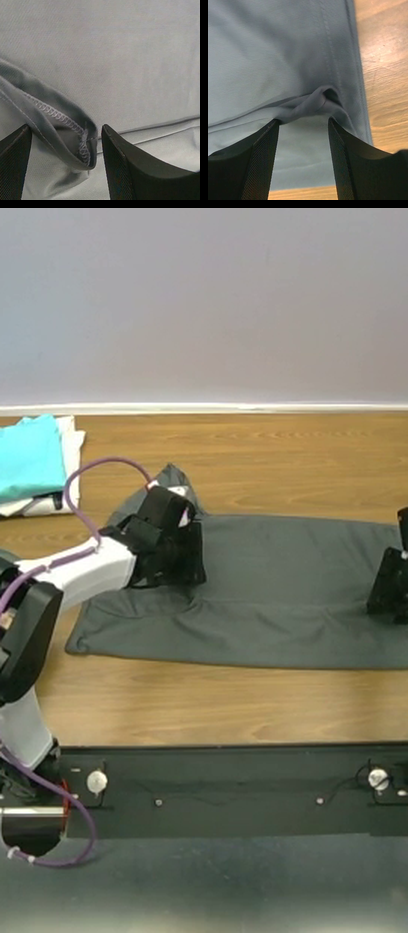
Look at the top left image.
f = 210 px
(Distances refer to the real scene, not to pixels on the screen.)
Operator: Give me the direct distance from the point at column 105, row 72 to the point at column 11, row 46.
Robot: Best guess: 0.073 meters.
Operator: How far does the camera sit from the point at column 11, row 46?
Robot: Somewhere near 0.136 meters.
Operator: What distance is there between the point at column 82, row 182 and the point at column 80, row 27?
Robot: Around 0.135 meters, point to point.
